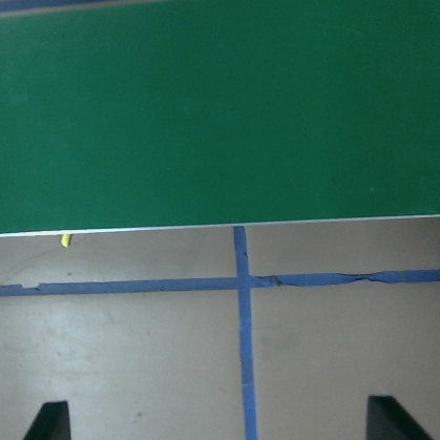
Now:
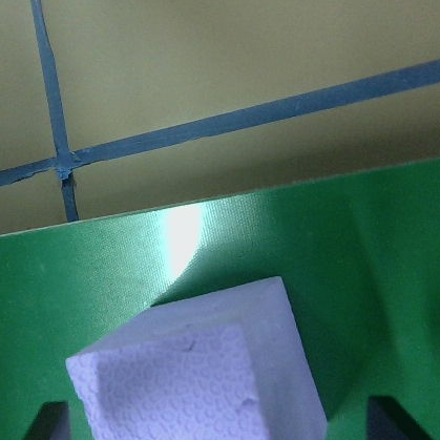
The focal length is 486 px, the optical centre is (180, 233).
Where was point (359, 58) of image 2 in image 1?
out of view
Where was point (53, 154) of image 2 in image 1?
out of view
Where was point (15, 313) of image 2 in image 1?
out of view
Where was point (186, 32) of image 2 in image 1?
out of view
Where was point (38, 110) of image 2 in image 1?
out of view
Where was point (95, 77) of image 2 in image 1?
out of view
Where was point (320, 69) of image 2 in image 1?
out of view
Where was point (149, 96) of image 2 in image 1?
out of view
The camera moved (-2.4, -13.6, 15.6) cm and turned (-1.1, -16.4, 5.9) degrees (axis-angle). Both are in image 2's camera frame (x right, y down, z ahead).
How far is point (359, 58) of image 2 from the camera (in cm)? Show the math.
Match in image 1: out of view, so can't triangulate
Estimated depth ≈ 22.5 cm
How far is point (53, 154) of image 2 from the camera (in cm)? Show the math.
Match in image 1: out of view, so can't triangulate
Estimated depth ≈ 30.0 cm
